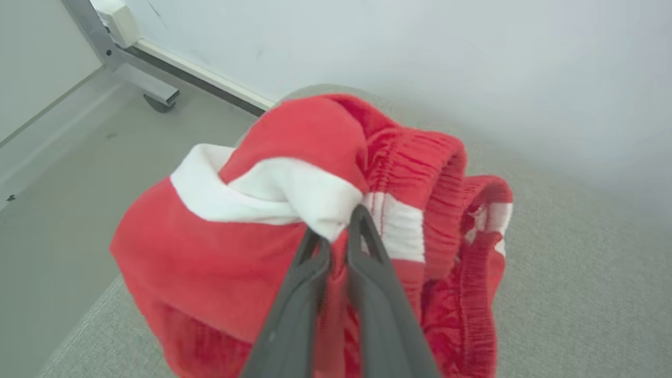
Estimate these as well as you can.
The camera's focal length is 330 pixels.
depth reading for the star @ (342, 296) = Star not visible
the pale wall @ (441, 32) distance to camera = 41.6 centimeters
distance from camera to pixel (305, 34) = 50.4 centimeters
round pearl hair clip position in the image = Not visible
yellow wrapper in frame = N
